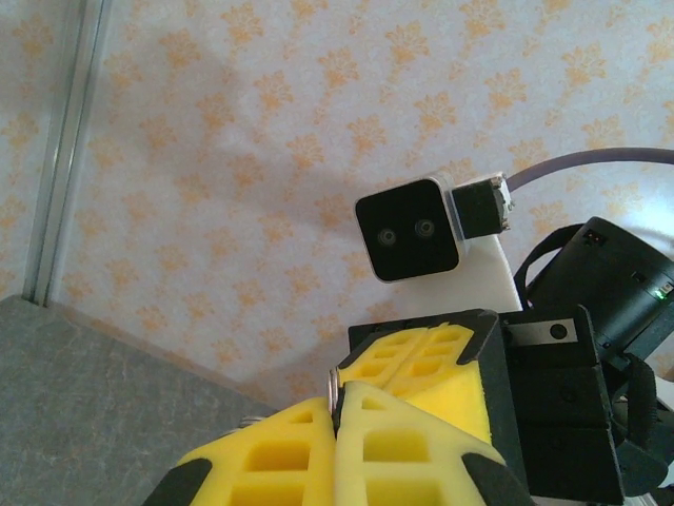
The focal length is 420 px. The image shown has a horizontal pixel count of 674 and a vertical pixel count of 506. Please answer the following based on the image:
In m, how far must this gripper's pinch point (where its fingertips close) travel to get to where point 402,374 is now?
0.035

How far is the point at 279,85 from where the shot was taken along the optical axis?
572mm

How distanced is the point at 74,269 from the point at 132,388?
246 mm

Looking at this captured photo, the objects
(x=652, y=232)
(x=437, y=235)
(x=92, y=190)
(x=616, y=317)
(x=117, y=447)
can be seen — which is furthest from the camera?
(x=92, y=190)

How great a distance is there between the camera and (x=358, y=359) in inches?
5.73

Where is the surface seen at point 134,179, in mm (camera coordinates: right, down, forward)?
(-308, -116, 641)

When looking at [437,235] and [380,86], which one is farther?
[380,86]

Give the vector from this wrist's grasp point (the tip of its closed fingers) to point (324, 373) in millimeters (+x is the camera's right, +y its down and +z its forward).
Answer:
(-13, 172, 623)

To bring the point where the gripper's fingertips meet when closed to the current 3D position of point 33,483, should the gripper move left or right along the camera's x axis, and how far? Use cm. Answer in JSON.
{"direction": "left", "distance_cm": 32.9}

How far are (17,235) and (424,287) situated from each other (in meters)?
0.686

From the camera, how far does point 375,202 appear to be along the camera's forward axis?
181mm

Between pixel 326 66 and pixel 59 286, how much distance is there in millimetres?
589

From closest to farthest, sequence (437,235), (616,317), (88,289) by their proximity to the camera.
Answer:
(437,235), (616,317), (88,289)

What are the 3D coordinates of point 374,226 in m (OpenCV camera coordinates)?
(0.019, -0.012, 0.184)

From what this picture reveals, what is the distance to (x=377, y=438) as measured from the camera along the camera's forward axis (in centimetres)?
7.1

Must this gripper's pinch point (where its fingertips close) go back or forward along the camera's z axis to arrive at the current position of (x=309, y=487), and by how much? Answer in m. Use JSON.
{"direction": "back", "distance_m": 0.037}

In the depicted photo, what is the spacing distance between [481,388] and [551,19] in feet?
1.823

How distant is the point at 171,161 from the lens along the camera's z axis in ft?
2.050

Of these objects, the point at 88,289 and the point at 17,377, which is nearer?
the point at 17,377

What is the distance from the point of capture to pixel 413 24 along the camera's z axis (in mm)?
526

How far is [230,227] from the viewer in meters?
0.650

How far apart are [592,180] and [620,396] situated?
16.62 inches

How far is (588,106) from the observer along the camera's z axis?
532 mm

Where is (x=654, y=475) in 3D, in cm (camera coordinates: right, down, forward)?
(17.5, 12.0, 22.3)

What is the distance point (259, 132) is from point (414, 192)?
469mm

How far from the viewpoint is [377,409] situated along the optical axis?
0.080 metres

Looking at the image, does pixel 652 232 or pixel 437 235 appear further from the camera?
pixel 652 232
